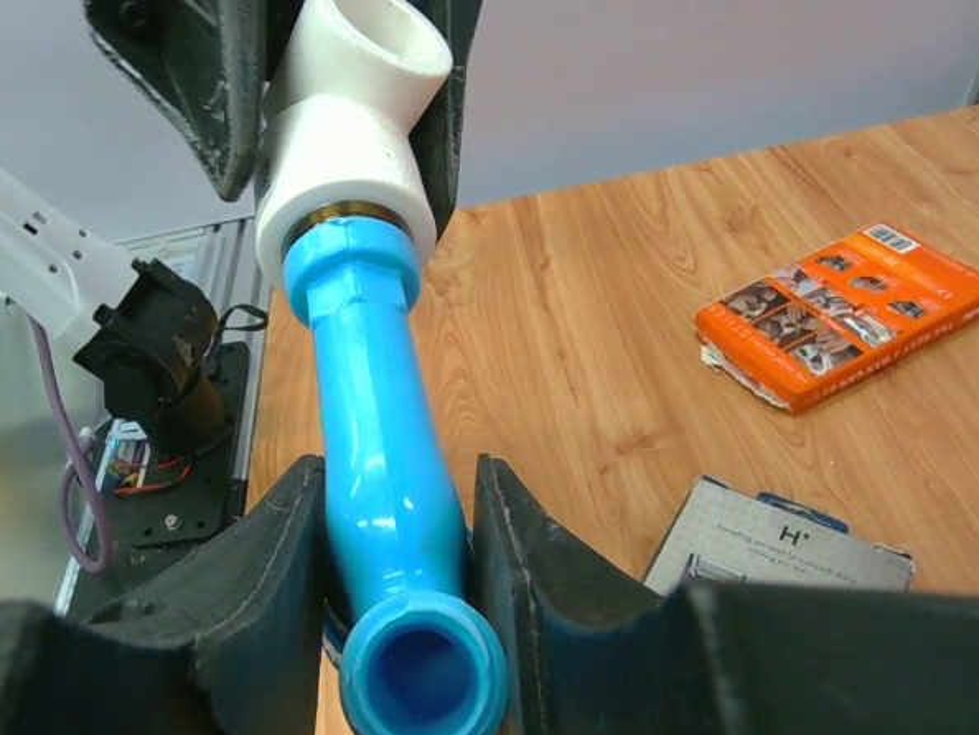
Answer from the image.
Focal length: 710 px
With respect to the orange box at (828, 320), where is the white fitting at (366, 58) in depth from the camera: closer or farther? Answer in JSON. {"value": "closer"}
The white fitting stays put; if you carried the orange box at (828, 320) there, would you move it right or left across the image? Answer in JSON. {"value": "left"}
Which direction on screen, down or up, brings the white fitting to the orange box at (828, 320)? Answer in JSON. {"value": "down"}
